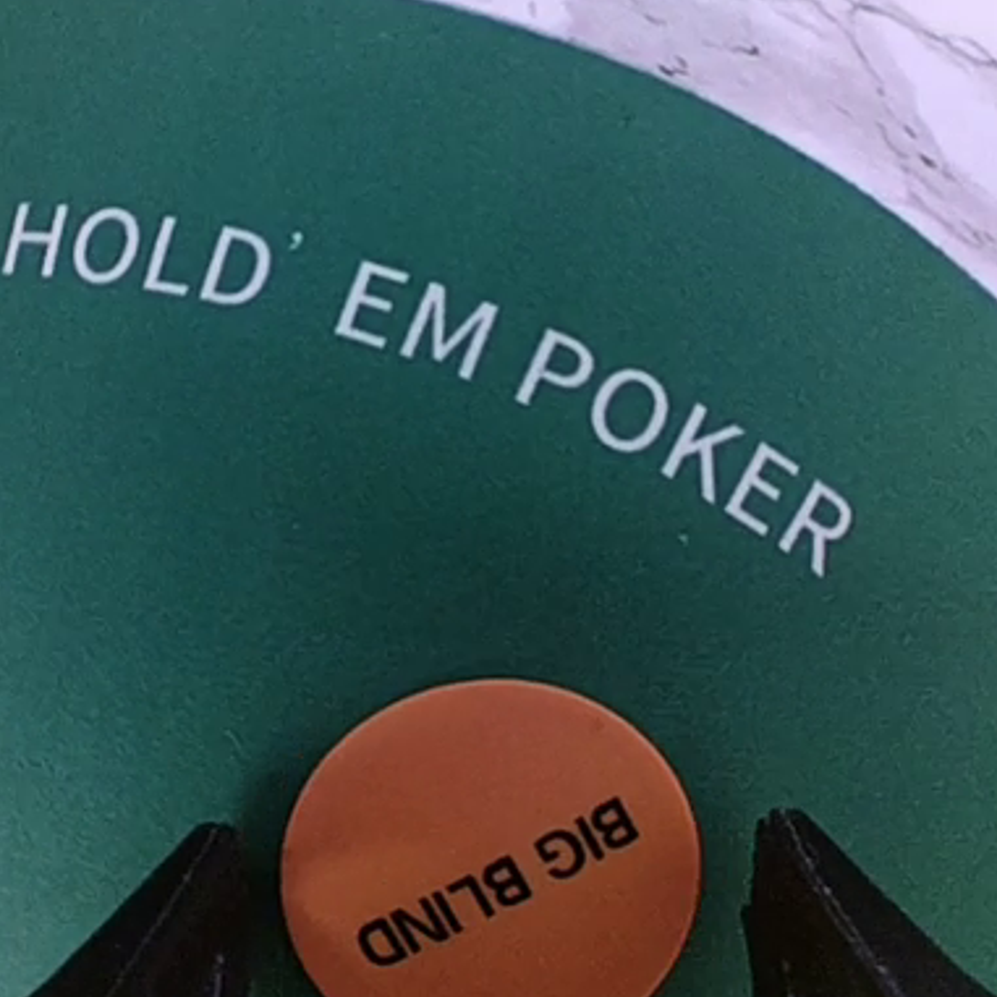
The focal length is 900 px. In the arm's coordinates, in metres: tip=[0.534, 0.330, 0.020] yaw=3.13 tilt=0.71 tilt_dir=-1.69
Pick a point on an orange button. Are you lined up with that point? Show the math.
Orange button: pixel (493, 849)
Where the gripper would land if lowered straight down: (501, 874)
Offset right in the picture ≈ -0.001 m
Offset up in the picture ≈ 0.003 m
Picture right, in the arm's axes = (cos(yaw), sin(yaw)) = (cos(3.13), sin(3.13)) = (-1.000, 0.012)
Picture up, in the arm's axes = (-sin(yaw), cos(yaw)) = (-0.012, -1.000)
Move = offset right × picture right + offset up × picture up = -0.001 × (-1.000, 0.012) + 0.003 × (-0.012, -1.000) = (0.001, -0.003) m
New position = tip + move = (0.534, 0.330) + (0.001, -0.003) = (0.535, 0.327) m
Length of the move = √(0.001² + (-0.003)²) = 0.003 m
Lined up (within 0.02 m)? 0.003 < 0.02, so yes
